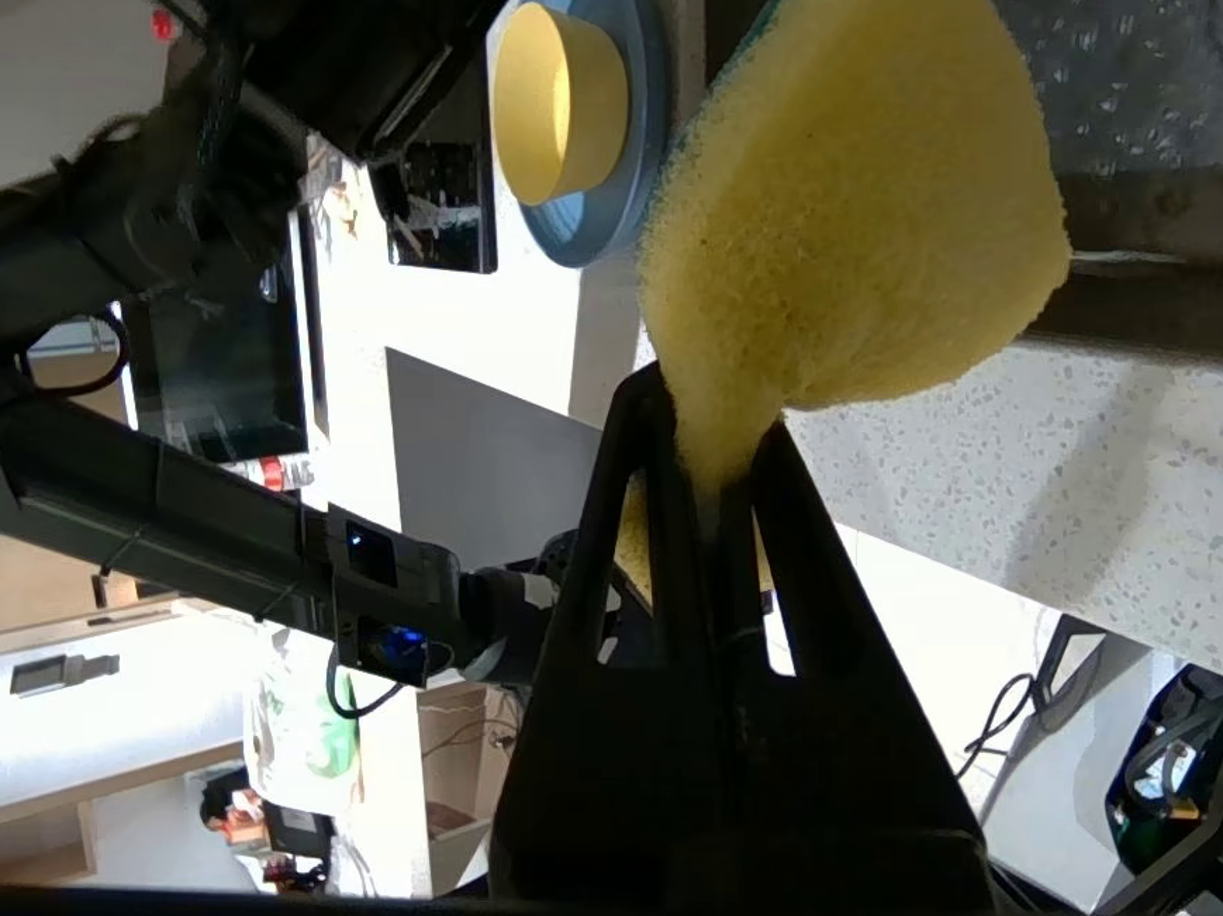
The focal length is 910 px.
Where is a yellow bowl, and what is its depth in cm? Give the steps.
Pixel: (560, 71)
Edges: (560, 13), (560, 196)
Apparent span = 196 - 13 = 183 px
Physical span ≈ 10.5 cm
Depth = focal length · physical span / apparent span = 910 · 10.5 / 183 = 52.2 cm
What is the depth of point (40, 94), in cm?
153.1
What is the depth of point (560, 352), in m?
0.685
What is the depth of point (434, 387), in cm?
130.9
